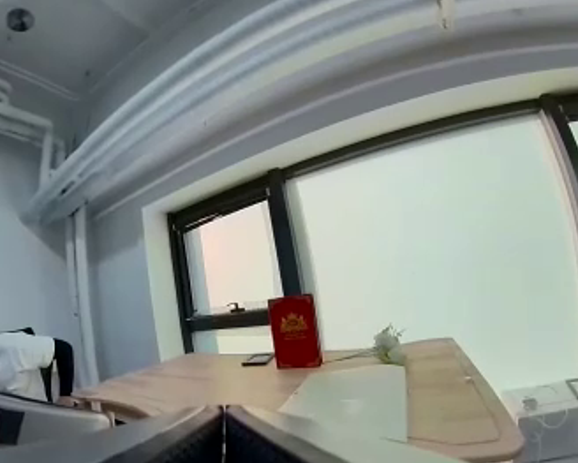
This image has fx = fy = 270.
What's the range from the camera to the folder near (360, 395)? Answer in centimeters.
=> 48.7 cm from the camera.
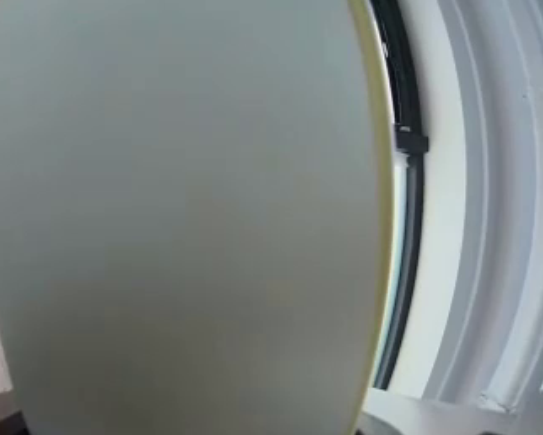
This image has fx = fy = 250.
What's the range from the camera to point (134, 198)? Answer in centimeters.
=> 4.4 cm from the camera.
